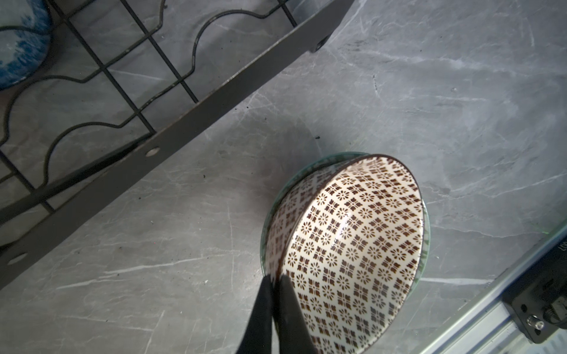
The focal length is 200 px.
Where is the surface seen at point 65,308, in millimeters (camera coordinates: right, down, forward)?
(-185, 111, 174)

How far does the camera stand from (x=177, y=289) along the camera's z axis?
18.2cm

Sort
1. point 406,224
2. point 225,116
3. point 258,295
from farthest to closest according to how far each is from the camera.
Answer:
point 225,116, point 406,224, point 258,295

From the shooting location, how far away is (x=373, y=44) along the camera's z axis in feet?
0.578

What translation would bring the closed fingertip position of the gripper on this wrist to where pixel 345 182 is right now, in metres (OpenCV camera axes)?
(0.052, -0.044, 0.056)

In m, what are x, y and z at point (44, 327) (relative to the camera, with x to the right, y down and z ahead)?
(-0.204, 0.127, 0.174)

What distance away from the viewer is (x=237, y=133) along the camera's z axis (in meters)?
0.172

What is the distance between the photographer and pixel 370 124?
0.184m

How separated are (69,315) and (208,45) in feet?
0.820

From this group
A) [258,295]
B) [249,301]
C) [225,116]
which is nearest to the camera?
[258,295]

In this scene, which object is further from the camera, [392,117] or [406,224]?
[392,117]

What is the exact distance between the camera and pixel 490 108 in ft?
0.638

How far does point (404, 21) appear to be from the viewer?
0.177 metres

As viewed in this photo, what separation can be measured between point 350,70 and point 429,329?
0.267 metres

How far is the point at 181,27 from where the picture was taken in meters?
0.155

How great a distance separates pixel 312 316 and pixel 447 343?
0.209m

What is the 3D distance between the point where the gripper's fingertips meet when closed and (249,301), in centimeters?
11.9

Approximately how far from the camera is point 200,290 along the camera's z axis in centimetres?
18.5

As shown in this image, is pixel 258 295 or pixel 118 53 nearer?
pixel 258 295

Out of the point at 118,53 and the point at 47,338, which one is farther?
the point at 47,338

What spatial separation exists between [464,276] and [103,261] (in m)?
0.356

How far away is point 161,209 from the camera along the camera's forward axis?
173mm

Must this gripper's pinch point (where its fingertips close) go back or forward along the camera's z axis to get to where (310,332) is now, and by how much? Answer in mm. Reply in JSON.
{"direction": "back", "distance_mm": 32}

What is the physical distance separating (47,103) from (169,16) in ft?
0.368

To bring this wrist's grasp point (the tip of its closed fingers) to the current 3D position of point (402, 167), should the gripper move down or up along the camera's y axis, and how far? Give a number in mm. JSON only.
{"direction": "up", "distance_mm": 54}

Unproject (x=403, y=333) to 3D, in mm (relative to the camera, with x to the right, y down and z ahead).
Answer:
(135, 161, 212)

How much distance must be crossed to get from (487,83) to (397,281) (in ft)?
0.655
